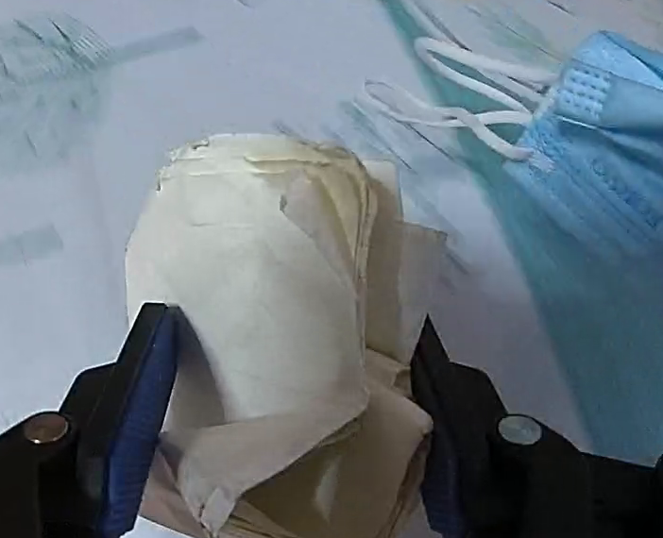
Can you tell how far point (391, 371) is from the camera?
approx. 9.9 cm
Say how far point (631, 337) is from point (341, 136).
approx. 13.7 cm
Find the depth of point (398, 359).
approx. 10.1 cm
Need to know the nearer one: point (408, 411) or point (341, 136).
point (408, 411)
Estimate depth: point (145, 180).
approx. 20.9 cm
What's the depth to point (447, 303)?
approx. 19.9 cm
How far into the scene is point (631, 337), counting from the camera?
approx. 19.7 cm
